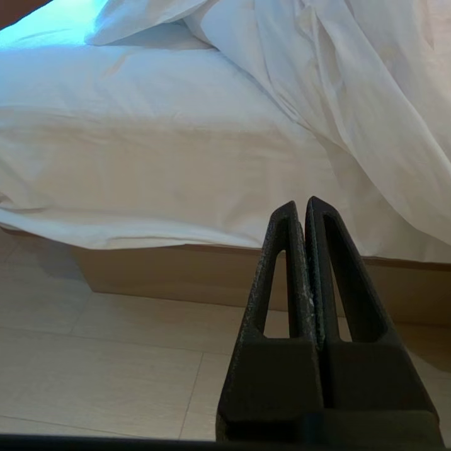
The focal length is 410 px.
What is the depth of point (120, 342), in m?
0.96
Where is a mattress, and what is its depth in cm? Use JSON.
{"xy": [121, 143], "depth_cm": 66.5}
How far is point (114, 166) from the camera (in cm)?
69.6
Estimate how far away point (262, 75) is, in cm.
60.9
